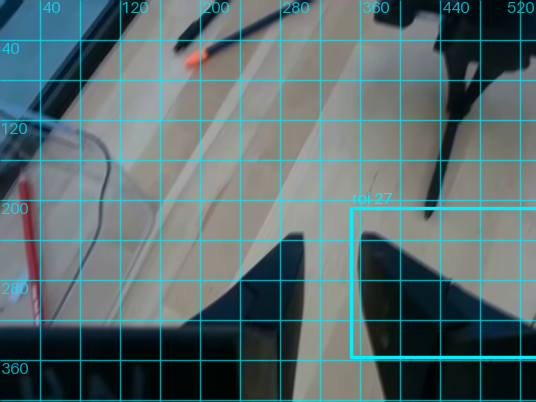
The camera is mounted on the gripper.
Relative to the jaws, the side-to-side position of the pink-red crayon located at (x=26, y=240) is 25.7 centimeters to the left.
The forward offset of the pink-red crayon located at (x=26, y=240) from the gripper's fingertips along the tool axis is 21.7 centimeters.
